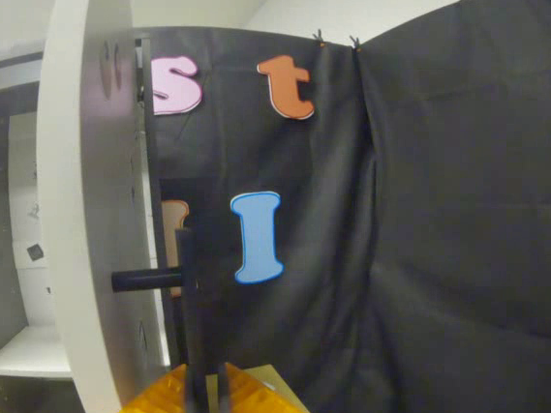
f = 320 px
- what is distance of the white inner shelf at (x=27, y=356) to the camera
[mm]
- About 374 mm.
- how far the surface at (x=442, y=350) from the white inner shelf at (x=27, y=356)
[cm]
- It's about 103.0 cm.
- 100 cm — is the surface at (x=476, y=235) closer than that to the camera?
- yes
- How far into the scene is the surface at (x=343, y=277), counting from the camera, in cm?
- Roughly 101.1 cm.
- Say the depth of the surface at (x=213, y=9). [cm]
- Looks like 175.1 cm.
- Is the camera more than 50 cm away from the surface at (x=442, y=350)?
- yes
